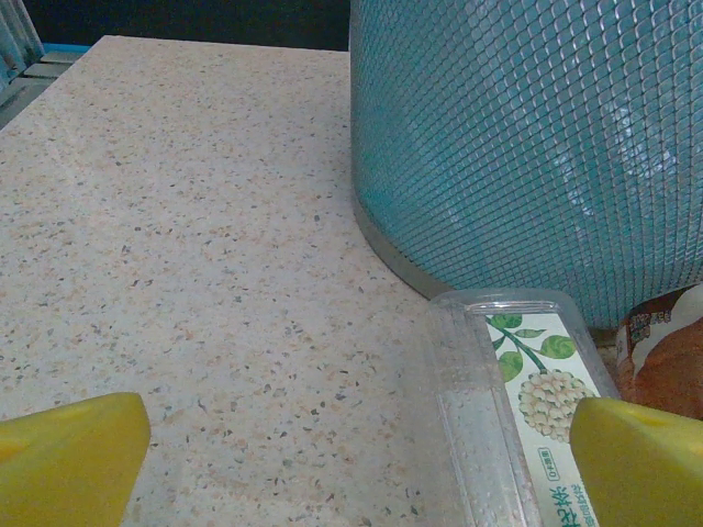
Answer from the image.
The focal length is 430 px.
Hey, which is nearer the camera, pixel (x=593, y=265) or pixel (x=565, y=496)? Pixel (x=565, y=496)
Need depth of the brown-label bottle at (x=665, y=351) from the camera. 0.145 m
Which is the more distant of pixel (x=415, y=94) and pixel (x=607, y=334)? Pixel (x=607, y=334)
